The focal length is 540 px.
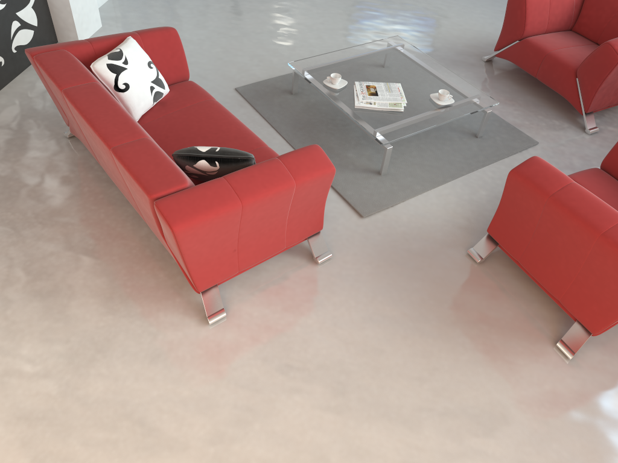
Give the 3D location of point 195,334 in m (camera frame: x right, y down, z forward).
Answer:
(-0.56, 0.52, 2.67)

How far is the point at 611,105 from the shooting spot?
14.3 feet

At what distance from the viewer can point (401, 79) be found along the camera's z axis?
13.2 ft

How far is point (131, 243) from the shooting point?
3.06 m

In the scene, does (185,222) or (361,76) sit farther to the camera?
(361,76)

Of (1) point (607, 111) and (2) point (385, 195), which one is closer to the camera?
(2) point (385, 195)

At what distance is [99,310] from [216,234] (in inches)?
31.8

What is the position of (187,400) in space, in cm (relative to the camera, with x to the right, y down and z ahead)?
(-55, 77, 243)

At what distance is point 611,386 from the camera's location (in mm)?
2649

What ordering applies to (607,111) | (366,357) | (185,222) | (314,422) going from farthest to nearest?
(607,111), (366,357), (314,422), (185,222)

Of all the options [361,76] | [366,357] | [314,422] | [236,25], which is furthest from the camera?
[236,25]

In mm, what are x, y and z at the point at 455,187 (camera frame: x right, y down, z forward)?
(995, -302, 3639)

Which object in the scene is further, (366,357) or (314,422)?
(366,357)

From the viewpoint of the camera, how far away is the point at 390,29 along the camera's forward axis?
5.28 metres

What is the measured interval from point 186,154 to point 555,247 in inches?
74.8

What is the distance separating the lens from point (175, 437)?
7.55 feet

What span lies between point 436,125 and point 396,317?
1469 millimetres

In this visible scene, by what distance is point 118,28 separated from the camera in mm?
4848

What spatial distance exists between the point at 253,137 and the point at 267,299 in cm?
99

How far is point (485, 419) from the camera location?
2473 millimetres

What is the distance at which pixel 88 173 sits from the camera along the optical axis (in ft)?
11.3

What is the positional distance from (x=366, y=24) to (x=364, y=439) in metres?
4.20

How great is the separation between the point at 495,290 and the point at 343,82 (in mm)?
1841
